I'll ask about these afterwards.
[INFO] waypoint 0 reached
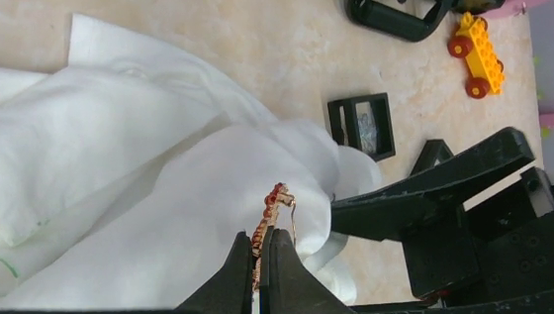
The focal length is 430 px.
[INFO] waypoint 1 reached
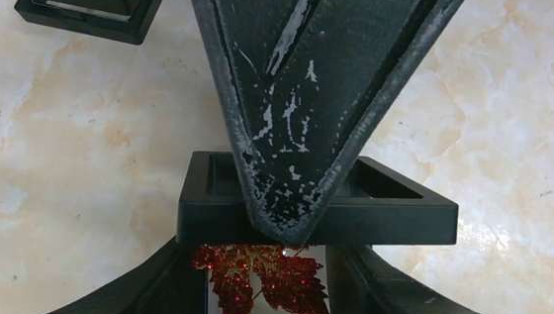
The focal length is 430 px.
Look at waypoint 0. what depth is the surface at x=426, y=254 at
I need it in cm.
The surface at x=426, y=254 sits about 25.3 cm away.
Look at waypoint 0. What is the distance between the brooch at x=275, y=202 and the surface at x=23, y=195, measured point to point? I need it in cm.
17.0 cm or so.
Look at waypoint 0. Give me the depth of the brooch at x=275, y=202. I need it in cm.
Estimated at 15.5 cm.
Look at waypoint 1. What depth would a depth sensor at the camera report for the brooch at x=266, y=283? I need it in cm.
I'd estimate 13.1 cm.
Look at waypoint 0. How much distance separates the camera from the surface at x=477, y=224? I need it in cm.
Around 24.5 cm.
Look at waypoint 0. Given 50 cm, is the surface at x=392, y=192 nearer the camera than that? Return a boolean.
True
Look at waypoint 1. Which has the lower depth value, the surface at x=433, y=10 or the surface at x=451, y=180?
The surface at x=433, y=10 is closer.
